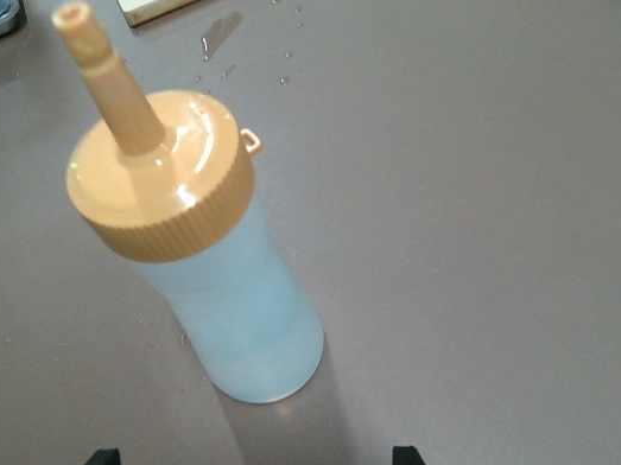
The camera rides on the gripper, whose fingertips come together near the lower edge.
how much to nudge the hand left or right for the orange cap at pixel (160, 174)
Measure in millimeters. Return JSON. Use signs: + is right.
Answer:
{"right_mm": -24}
